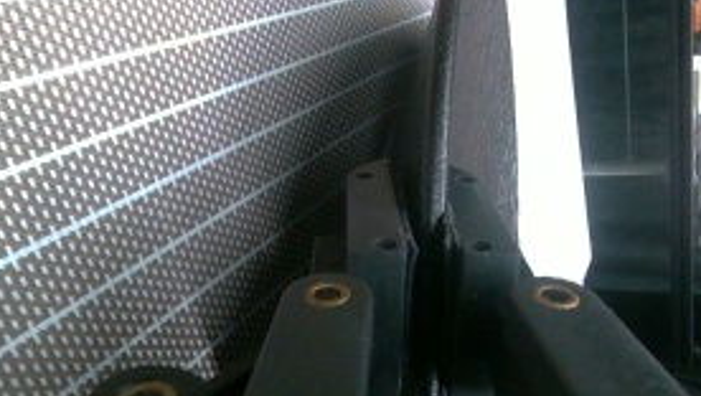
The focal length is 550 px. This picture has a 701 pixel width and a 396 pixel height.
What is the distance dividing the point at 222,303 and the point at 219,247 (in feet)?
0.043

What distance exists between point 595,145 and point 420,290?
1711mm

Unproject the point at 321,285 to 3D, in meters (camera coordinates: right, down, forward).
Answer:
(-0.004, 0.012, 0.075)

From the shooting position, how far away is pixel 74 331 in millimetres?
99

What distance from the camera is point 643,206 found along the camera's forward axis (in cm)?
161.6

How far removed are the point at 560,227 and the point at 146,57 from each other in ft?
1.120

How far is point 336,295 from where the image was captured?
2.96 inches

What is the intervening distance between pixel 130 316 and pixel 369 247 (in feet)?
0.179

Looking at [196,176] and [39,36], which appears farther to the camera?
[196,176]

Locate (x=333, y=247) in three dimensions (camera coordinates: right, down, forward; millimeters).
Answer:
(-3, 9, 97)

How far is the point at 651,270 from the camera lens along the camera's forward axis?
1.654 metres

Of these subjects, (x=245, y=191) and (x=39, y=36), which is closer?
(x=39, y=36)

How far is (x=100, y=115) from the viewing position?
0.337ft

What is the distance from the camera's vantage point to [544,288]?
0.243ft

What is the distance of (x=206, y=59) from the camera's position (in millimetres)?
124

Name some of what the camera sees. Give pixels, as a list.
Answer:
- plate (468, 82)

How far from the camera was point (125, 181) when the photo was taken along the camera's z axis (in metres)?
0.107
